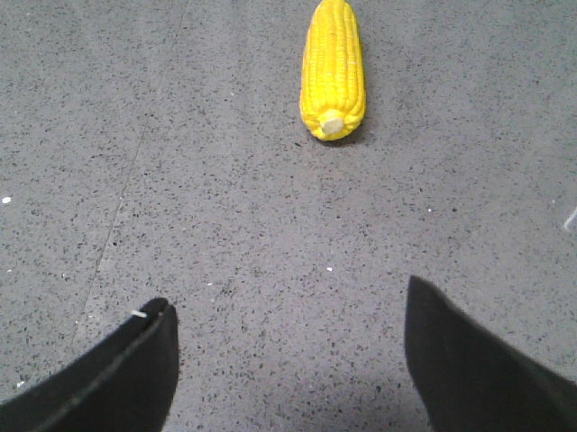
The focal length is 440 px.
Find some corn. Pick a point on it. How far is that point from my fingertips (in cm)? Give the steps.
Where the fingertips would meet: pixel (297, 327), depth ≈ 11.7 cm
Corn: pixel (334, 98), depth ≈ 31.7 cm
Ahead = object depth - fingertip depth = 31.7 - 11.7 = 20.0 cm
Right of the fingertips ≈ 3.1 cm
Down from the fingertips ≈ -10.8 cm
Total distance = √(ahead² + right² + down²) = √(20.0² + 3.1² + (-10.8)²) = 22.9 cm
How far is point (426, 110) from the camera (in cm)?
37.6
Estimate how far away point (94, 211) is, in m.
0.311
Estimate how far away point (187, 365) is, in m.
0.251
